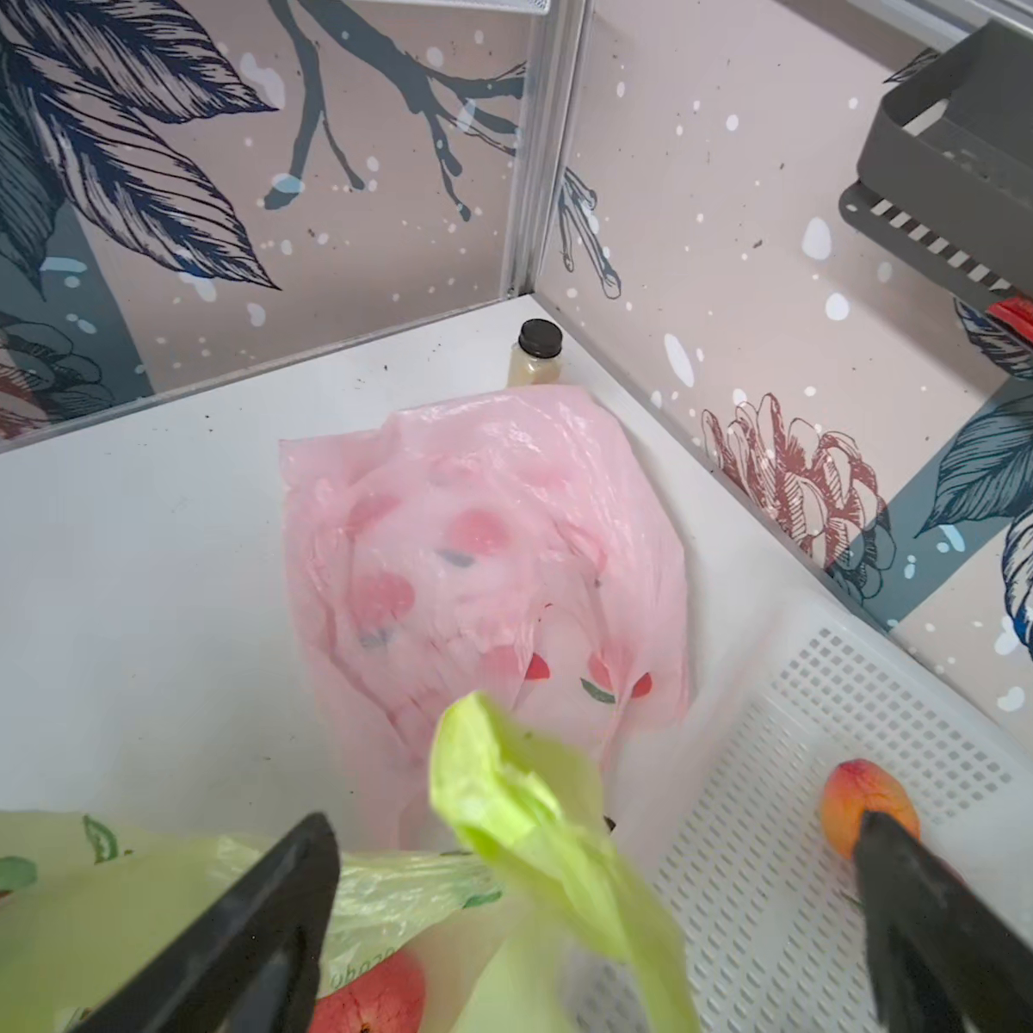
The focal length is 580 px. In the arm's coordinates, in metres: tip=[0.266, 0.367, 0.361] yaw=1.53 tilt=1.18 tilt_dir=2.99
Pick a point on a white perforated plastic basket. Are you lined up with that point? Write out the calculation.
White perforated plastic basket: at (833, 697)
Spot straight below the gripper: (445, 982)
Error right in the image ≈ 0.283 m
Error up in the image ≈ 0.179 m
Image right, in the arm's axes = (cos(yaw), sin(yaw)) = (cos(1.53), sin(1.53)) = (0.041, 0.999)
Image up, in the arm's axes = (-sin(yaw), cos(yaw)) = (-0.999, 0.041)
Move = error right × image right + error up × image up = 0.283 × (0.041, 0.999) + 0.179 × (-0.999, 0.041) = (-0.167, 0.290) m
New position = tip + move = (0.266, 0.367) + (-0.167, 0.290) = (0.099, 0.657) m
Length of the move = √((-0.167)² + 0.290²) = 0.335 m
Lined up (within 0.02 m)? 0.335 ≥ 0.02, so no
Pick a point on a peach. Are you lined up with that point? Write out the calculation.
Peach: at (862, 787)
Spot straight below the gripper: (445, 982)
Error right in the image ≈ 0.275 m
Error up in the image ≈ 0.107 m
Image right, in the arm's axes = (cos(yaw), sin(yaw)) = (cos(1.53), sin(1.53)) = (0.041, 0.999)
Image up, in the arm's axes = (-sin(yaw), cos(yaw)) = (-0.999, 0.041)
Move = error right × image right + error up × image up = 0.275 × (0.041, 0.999) + 0.107 × (-0.999, 0.041) = (-0.096, 0.279) m
New position = tip + move = (0.266, 0.367) + (-0.096, 0.279) = (0.170, 0.646) m
Length of the move = √((-0.096)² + 0.279²) = 0.295 m
Lined up (within 0.02 m)? 0.295 ≥ 0.02, so no
